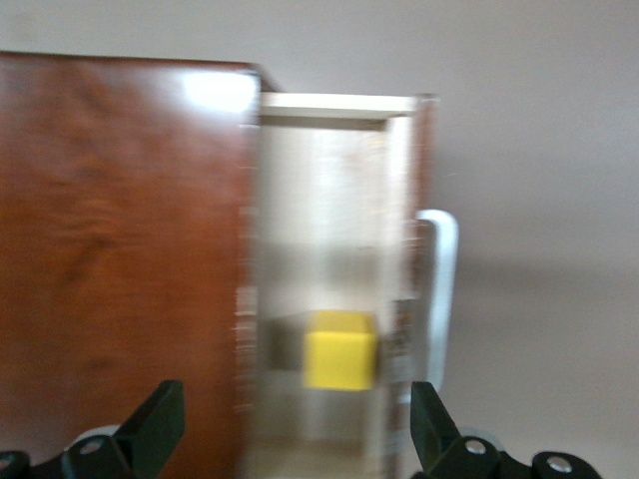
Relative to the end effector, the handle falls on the right.
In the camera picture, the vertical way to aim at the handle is up.
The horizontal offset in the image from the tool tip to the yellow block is 0.025 m right.
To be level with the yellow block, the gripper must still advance 0.143 m.
